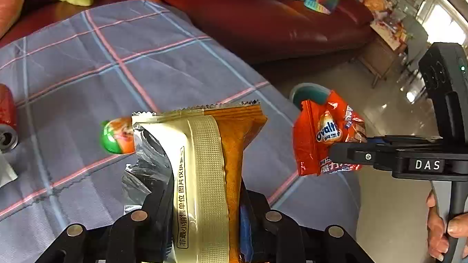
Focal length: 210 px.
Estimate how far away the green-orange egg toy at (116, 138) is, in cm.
24.5
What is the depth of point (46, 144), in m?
0.220
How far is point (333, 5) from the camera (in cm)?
120.9
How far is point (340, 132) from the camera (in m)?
0.157
